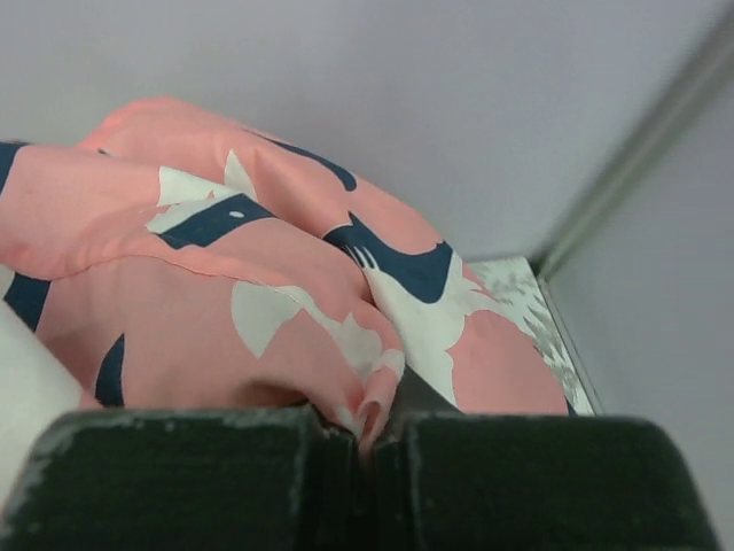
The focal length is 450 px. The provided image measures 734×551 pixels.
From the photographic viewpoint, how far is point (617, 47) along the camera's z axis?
0.349 m

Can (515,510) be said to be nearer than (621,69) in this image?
Yes

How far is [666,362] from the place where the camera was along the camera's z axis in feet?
1.461

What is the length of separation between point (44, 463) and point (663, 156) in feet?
1.677

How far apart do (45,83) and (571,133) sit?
1.380 ft

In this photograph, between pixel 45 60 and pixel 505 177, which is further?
pixel 505 177

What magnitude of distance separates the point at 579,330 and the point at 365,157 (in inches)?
14.30

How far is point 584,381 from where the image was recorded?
0.534 meters

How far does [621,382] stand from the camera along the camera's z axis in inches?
19.94

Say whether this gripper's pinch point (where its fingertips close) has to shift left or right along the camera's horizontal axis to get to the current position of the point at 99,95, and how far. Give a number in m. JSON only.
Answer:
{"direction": "left", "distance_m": 0.176}

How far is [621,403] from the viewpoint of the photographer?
1.666 ft

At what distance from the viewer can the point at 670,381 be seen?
44.3 cm

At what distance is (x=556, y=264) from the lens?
0.596m

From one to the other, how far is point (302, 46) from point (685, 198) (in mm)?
361

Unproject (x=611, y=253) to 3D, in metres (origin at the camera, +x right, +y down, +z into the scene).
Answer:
(0.270, -0.031, 0.502)

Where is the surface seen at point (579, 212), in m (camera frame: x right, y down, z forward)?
(0.248, -0.080, 0.532)

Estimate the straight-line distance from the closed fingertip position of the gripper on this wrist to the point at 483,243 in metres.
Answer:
0.448

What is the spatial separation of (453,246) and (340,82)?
285 millimetres

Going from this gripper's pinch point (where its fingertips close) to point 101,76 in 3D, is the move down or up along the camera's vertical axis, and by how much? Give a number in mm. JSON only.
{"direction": "up", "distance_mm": 148}

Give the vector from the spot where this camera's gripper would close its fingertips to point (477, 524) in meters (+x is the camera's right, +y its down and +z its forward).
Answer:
(0.009, -0.002, -0.117)

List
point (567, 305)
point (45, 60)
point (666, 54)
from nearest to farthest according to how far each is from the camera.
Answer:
point (45, 60)
point (666, 54)
point (567, 305)

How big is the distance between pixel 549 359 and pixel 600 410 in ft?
0.257

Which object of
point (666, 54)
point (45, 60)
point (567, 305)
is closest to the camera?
point (45, 60)

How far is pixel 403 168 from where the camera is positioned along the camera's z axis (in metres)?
0.416

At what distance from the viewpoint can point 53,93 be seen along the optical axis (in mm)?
283

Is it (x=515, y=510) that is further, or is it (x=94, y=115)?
(x=94, y=115)

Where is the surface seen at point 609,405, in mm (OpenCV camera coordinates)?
(281, 148, 526)
